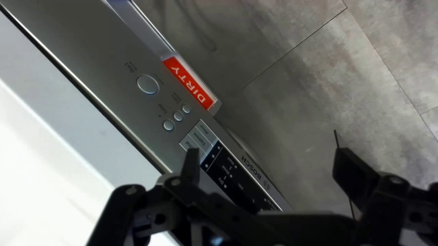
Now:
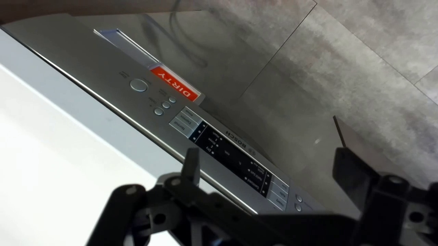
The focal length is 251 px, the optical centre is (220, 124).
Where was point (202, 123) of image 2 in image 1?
[217, 144]
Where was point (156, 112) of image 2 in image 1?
[165, 126]
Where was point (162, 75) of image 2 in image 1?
[176, 70]
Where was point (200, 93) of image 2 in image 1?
[216, 98]
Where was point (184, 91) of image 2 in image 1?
[198, 95]
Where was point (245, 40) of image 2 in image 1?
[260, 29]
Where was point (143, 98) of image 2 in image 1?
[151, 105]
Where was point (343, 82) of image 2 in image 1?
[350, 96]
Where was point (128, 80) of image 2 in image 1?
[135, 76]
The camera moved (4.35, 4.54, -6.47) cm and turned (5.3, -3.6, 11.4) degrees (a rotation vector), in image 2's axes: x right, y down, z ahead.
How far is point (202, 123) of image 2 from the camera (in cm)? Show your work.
Match in image 1: (217, 144)
Lens distortion: small
Corrected for the turn = (217, 144) rotated by (-5.3, 3.6, -11.4) degrees = (239, 166)
Parallax in y = 166 − 123 = 43 px
Pixels from centre = 166 − 124 = 42 px
Depth = (focal length × move down − pixels from centre × move ahead) ÷ parallax = (251 × 4.54 − 42 × (-6.47)) ÷ 43 = (1139.54 − (-271.74)) ÷ 43 = 1411.28 ÷ 43 = 32.8 cm
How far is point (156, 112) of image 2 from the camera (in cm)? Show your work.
Match in image 1: (165, 126)
Lens distortion: small
Corrected for the turn = (165, 126) rotated by (-5.3, 3.6, -11.4) degrees = (185, 158)
Parallax in y = 158 − 112 = 46 px
Pixels from centre = 158 − 124 = 34 px
Depth = (focal length × move down − pixels from centre × move ahead) ÷ parallax = (251 × 4.54 − 34 × (-6.47)) ÷ 46 = (1139.54 − (-219.98)) ÷ 46 = 1359.52 ÷ 46 = 29.6 cm
